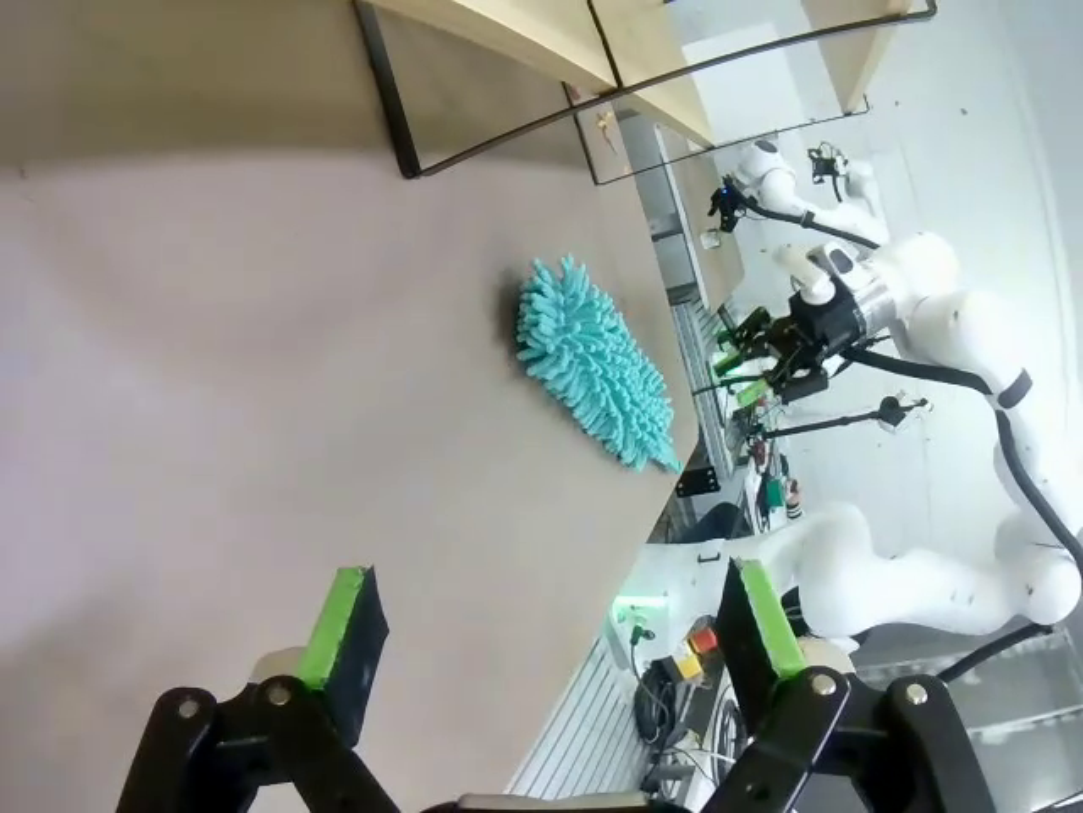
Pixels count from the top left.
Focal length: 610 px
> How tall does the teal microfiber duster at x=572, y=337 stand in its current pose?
0.051 m
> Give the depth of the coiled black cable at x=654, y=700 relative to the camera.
0.984 m
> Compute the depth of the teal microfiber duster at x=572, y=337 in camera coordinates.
0.508 m
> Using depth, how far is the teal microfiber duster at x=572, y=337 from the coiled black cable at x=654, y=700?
0.756 m
